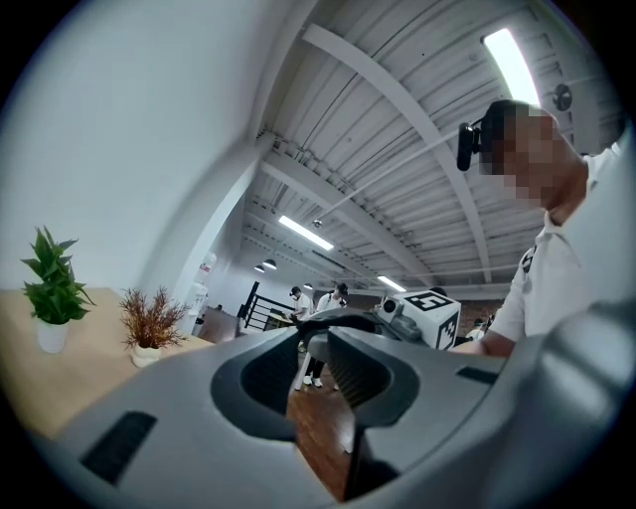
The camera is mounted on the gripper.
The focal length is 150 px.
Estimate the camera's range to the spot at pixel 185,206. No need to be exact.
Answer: 1.0 m
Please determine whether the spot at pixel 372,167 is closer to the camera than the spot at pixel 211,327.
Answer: yes
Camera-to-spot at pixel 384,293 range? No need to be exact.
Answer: 4.9 m
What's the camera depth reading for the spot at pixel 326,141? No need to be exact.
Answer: 1.6 m
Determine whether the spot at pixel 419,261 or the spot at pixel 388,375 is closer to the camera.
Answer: the spot at pixel 388,375
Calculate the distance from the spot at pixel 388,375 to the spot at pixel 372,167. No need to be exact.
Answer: 2.1 m
